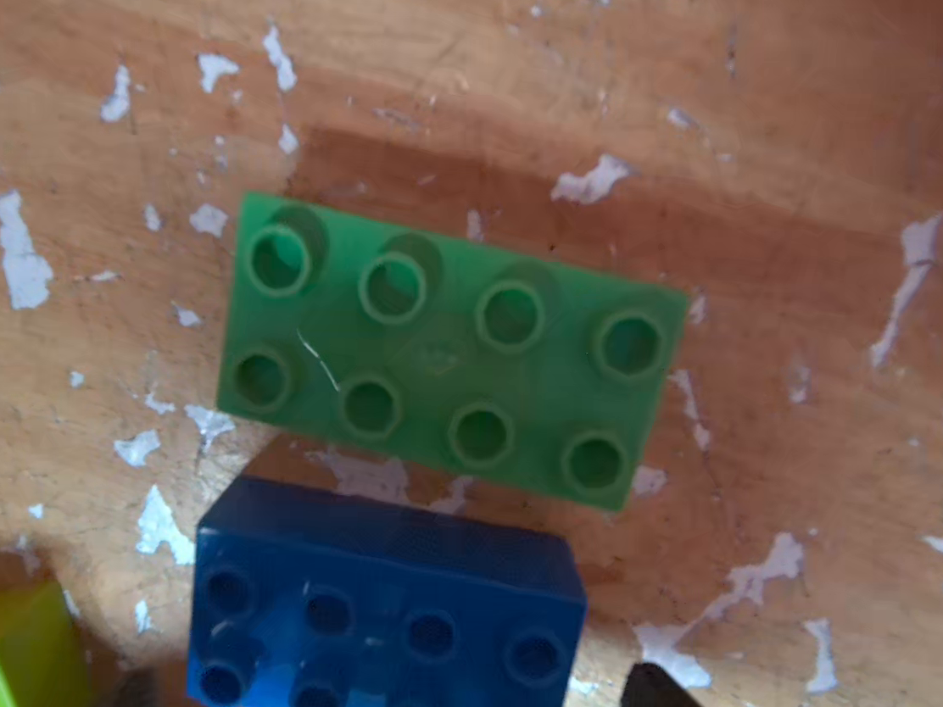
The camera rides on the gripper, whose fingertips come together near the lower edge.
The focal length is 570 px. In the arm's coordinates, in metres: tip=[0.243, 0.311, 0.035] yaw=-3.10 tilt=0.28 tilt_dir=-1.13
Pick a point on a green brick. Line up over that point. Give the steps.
Green brick: pixel (442, 352)
Spot straight below the gripper: (399, 700)
Gap right in the image ≈ 0.006 m
Gap up in the image ≈ 0.055 m
Image right, in the arm's axes = (cos(yaw), sin(yaw)) = (cos(-3.10), sin(-3.10)) = (-0.999, -0.042)
Image up, in the arm's axes = (-sin(yaw), cos(yaw)) = (0.042, -0.999)
Move = gap right × image right + gap up × image up = 0.006 × (-0.999, -0.042) + 0.055 × (0.042, -0.999) = (-0.004, -0.055) m
Goal = tip + move = (0.243, 0.311) + (-0.004, -0.055) = (0.239, 0.256) m
Length of the move = √((-0.004)² + (-0.055)²) = 0.055 m
Lined up already (within 0.02 m)? 0.055 ≥ 0.02, so no
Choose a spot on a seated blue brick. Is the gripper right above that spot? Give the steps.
Seated blue brick: pixel (374, 616)
Spot straight below the gripper: (399, 700)
Gap right in the image ≈ -0.003 m
Gap up in the image ≈ 0.015 m
Image right, in the arm's axes = (cos(yaw), sin(yaw)) = (cos(-3.10), sin(-3.10)) = (-0.999, -0.042)
Image up, in the arm's axes = (-sin(yaw), cos(yaw)) = (0.042, -0.999)
Move = gap right × image right + gap up × image up = -0.003 × (-0.999, -0.042) + 0.015 × (0.042, -0.999) = (0.004, -0.015) m
Goal = tip + move = (0.243, 0.311) + (0.004, -0.015) = (0.247, 0.296) m
Length of the move = √(0.004² + (-0.015)²) = 0.016 m
Lined up (within 0.02 m)? 0.016 < 0.02, so yes
